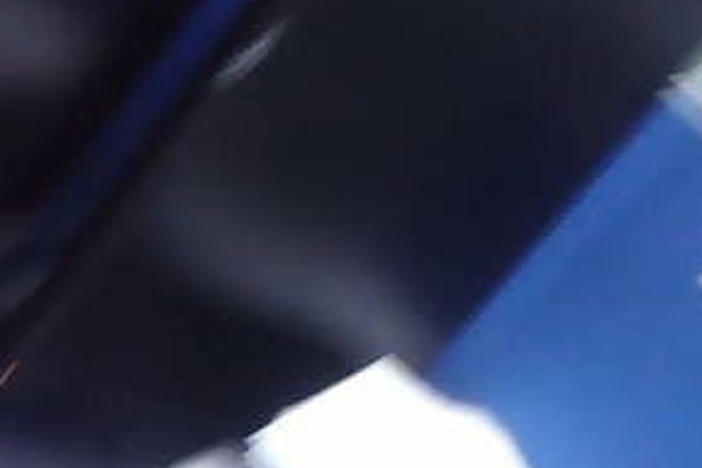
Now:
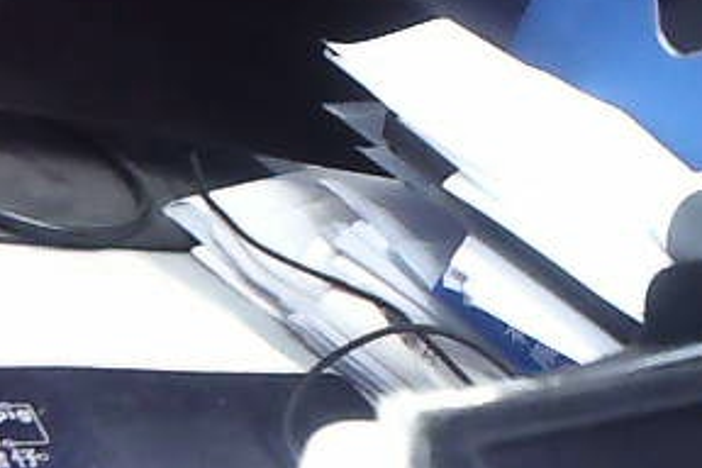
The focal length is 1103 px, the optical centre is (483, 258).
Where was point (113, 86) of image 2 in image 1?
[107, 402]
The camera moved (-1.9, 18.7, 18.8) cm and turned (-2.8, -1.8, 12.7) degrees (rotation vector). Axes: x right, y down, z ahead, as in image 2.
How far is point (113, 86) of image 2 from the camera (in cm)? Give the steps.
Match in image 1: (107, 402)
Lens distortion: small
Without the rotation = (107, 402) rotated by (2.8, 1.8, -12.7) degrees = (182, 421)
Parallax in y = 421 - 86 = 335 px
Pixels from centre = 421 - 258 = 163 px
Depth = (focal length * move down - pixels from centre * move ahead) / parallax = (1103 * 18.7 - 163 * 18.8) / 335 = (20626.1 - 3064.4) / 335 = 17561.7 / 335 = 52.4 cm
